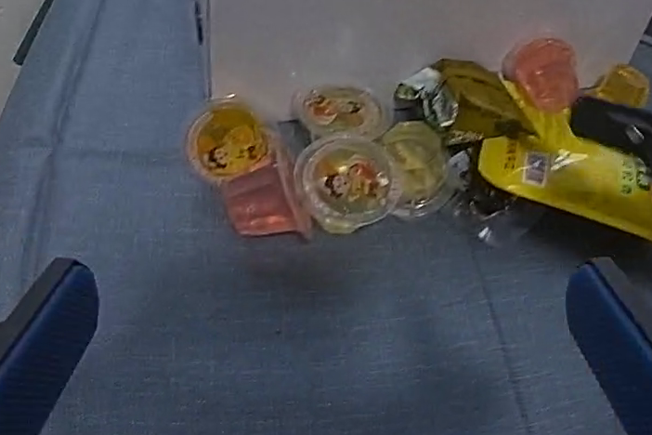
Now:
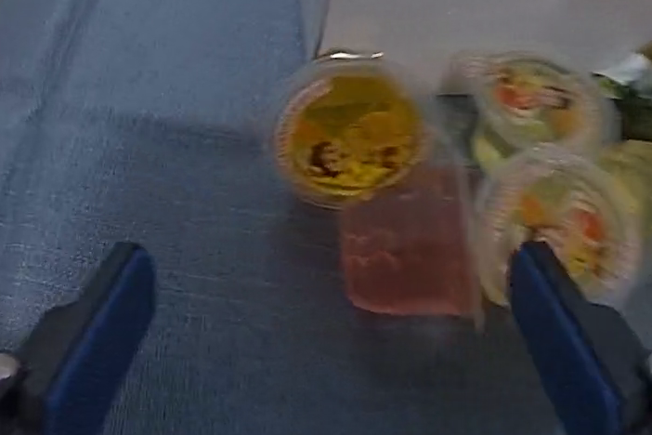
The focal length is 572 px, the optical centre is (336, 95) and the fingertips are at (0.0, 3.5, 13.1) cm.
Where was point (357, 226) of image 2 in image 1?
[235, 192]
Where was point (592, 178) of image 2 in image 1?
[367, 147]
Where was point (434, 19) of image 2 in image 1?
[272, 72]
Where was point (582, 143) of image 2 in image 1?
[365, 129]
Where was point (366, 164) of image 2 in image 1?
[239, 157]
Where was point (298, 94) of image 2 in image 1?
[195, 122]
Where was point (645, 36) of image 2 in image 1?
[434, 56]
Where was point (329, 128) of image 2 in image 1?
[216, 140]
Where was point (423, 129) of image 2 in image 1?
[270, 134]
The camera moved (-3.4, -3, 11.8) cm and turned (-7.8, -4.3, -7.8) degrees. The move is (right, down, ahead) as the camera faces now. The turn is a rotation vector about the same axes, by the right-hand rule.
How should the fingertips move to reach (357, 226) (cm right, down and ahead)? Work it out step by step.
In image 1: (235, 192)
Lens distortion: small
Corrected for the turn = (235, 192) rotated by (7.8, 4.3, 7.8) degrees = (273, 101)
Parallax in y = 101 - 226 = -125 px
Pixels from centre = 101 - 95 = 6 px
Depth = (focal length × move down - pixels from centre × move ahead) / parallax = (572 × (-3) - 6 × 11.8) / (-125) = (-1716 - 70.8) / (-125) = -1786.8 / (-125) = 14.3 cm
Right of the camera = (x - centre x) × depth / focal length = (357 - 336) × 14.3 / 572 = 0.5 cm
Down from the camera = (y - centre y) × depth / focal length = (226 - 95) × 14.3 / 572 = 3.3 cm
Offset = (right, down, depth) - fingertips = (0.5, 3.3, 14.3) - (0.0, 3.5, 13.1) = (0.5, -0.2, 1.2) cm
Between the fingers? maybe
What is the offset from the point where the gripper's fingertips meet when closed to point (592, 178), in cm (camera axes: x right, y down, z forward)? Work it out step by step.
In image 1: (367, 147)
Lens distortion: too large to triangulate
Estimated depth ≈ 13.9 cm
Right of the camera ≈ 6.7 cm
Down from the camera ≈ 2.2 cm
Offset = (right, down, depth) - fingertips = (6.7, 2.2, 13.9) - (0.0, 3.5, 13.1) = (6.7, -1.3, 0.8) cm
Between the fingers? no
